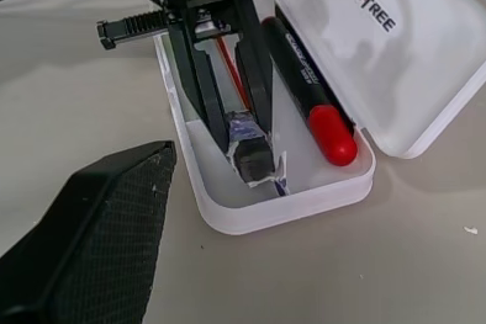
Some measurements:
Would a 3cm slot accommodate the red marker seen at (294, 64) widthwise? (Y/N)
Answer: Y
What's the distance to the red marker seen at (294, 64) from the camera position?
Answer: 29.0cm
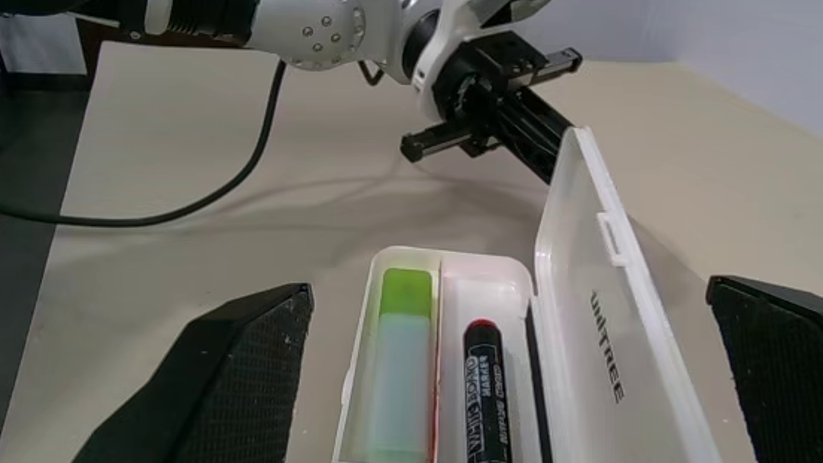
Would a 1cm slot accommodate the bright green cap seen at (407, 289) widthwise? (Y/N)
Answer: N
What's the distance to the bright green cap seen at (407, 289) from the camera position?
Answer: 31.3cm
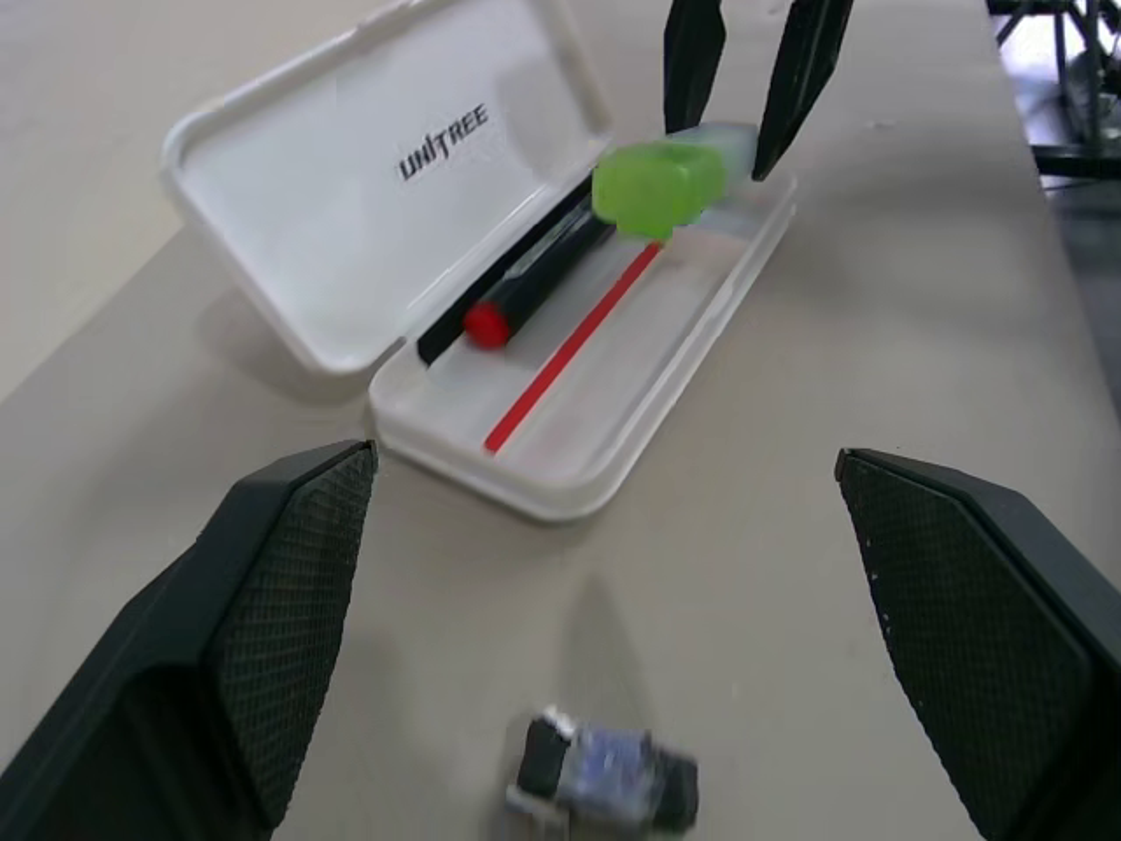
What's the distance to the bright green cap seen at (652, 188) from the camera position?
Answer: 19.9cm
